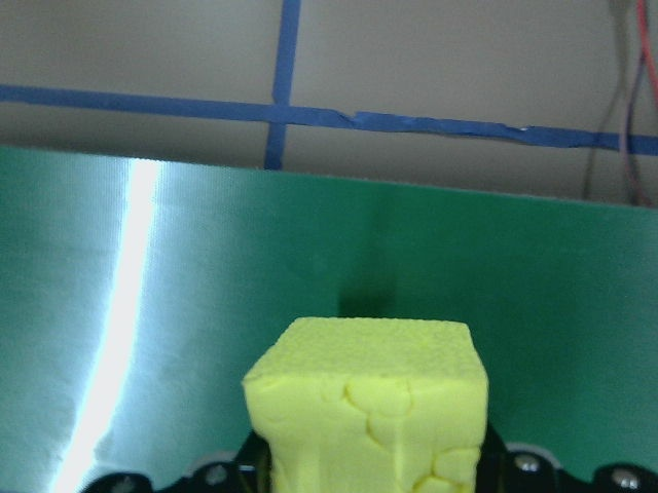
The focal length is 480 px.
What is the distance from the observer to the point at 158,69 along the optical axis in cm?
26.4

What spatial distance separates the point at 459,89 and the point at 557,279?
0.12 meters

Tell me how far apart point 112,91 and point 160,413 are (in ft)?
0.59

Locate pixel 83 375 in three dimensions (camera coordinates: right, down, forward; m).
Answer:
(-0.105, 0.054, 0.199)

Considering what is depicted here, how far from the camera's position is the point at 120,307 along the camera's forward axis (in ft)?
0.65

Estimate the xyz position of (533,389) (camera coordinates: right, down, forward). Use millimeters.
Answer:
(78, 56, 184)

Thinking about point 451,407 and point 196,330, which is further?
point 196,330

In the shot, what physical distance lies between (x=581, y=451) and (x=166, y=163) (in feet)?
0.66

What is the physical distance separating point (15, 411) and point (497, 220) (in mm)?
215

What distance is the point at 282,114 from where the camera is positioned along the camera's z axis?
0.26m

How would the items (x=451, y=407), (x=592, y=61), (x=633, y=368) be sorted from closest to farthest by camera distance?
(x=451, y=407)
(x=633, y=368)
(x=592, y=61)

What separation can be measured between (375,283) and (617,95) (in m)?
0.17

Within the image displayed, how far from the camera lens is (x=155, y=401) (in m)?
0.20

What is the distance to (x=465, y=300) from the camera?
185mm

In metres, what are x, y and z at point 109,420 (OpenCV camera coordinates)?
(-0.094, 0.073, 0.199)

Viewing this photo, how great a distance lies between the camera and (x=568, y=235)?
180 millimetres

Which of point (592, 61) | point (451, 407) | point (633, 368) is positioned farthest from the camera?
point (592, 61)

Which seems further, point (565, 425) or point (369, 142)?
point (369, 142)

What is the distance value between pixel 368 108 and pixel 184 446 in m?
0.19

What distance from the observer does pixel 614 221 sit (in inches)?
7.02

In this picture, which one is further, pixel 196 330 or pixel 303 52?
pixel 303 52

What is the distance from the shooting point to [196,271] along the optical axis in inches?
7.63

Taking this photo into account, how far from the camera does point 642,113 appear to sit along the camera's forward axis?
0.25 meters
